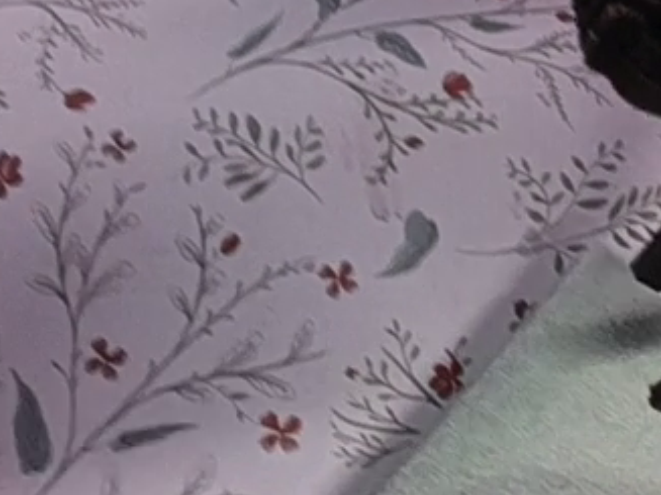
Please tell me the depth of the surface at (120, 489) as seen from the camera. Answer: around 20.9 centimeters
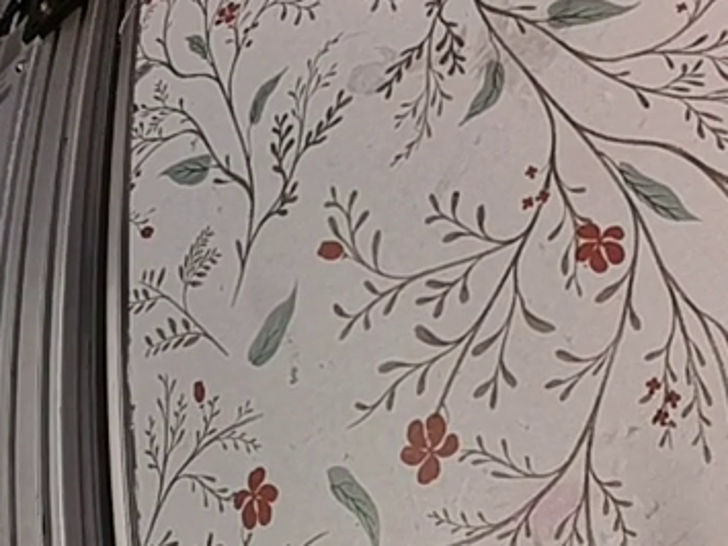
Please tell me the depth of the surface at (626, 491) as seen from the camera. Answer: around 15.8 centimeters
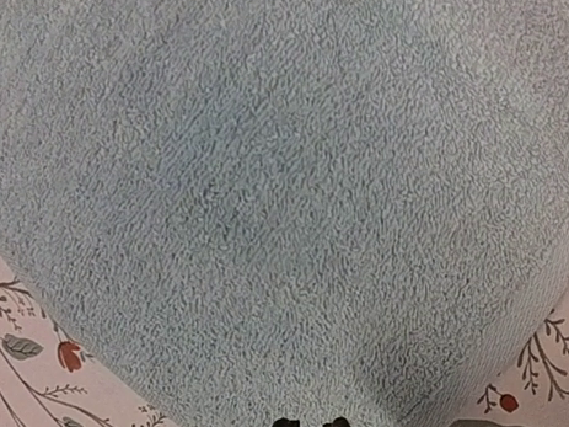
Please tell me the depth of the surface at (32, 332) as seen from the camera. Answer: around 14.0 centimeters
